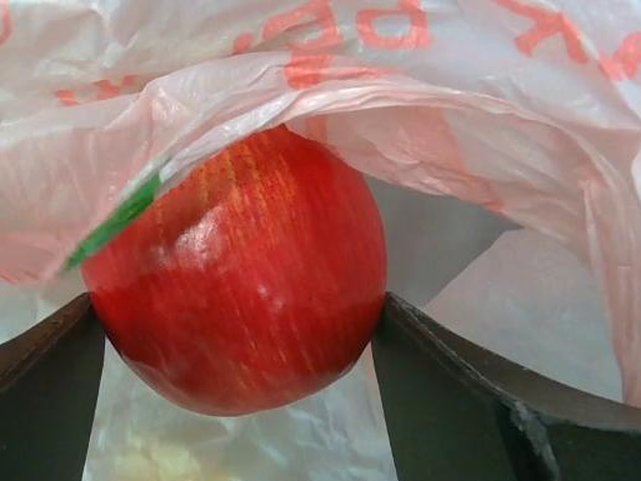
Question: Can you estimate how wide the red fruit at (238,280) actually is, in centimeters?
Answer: 6.8 centimeters

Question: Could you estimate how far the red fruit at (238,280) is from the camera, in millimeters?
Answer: 108 millimeters

